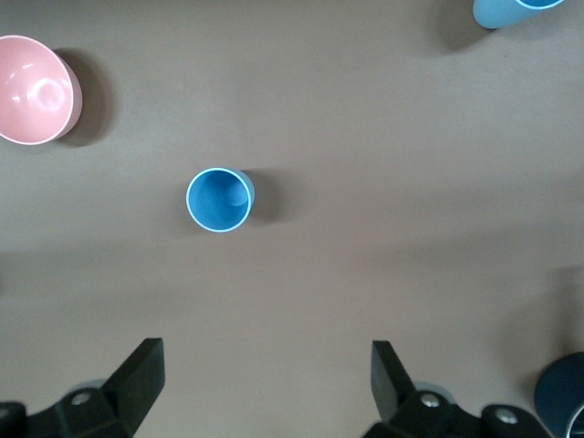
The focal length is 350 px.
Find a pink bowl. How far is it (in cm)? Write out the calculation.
Pixel: (39, 86)
Edges: (41, 43), (41, 142)
Span in the image = 142 − 43 = 99 px
Physical span ≈ 13.2 cm
Depth = focal length × physical span / span in the image = 350 × 13.2 / 99 = 46.7 cm
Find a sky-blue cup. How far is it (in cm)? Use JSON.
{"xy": [220, 193], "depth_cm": 52.3}
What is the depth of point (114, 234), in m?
0.55
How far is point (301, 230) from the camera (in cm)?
53.8
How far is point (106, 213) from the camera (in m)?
0.54
